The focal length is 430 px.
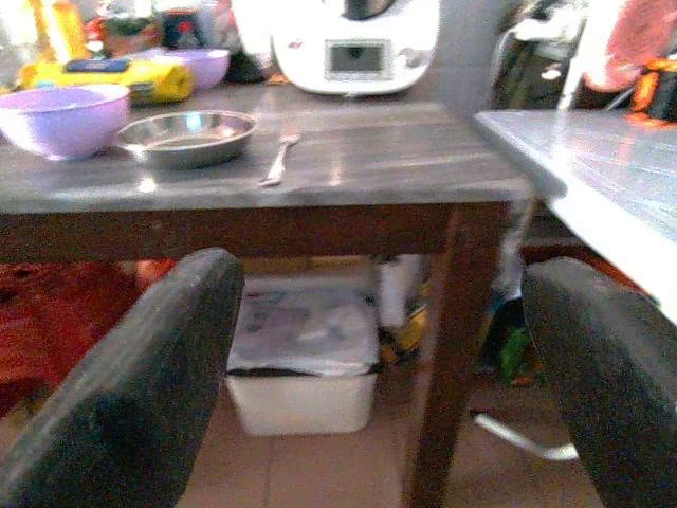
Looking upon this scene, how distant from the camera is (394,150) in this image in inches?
20.02

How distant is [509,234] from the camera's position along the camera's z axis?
0.463 meters

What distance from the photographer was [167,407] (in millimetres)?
64

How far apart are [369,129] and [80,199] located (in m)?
0.365

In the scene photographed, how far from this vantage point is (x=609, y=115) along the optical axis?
2.204 ft

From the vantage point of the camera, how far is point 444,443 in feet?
2.189

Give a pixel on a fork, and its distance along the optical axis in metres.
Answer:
(276,160), 0.477 metres

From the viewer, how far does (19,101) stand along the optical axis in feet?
1.649

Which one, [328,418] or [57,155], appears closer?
[57,155]

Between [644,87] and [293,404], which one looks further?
[293,404]

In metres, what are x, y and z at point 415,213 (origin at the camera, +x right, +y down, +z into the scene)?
(0.085, -0.037, 0.460)

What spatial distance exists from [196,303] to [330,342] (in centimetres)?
83.5

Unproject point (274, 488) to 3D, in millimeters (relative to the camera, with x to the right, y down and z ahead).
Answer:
(-128, 502, 884)

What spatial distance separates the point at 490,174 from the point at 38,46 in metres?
0.968

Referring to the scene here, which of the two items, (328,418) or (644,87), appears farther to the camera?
(328,418)

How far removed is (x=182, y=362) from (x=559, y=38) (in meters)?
0.873

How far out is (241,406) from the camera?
962 mm

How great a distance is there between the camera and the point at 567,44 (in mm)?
723
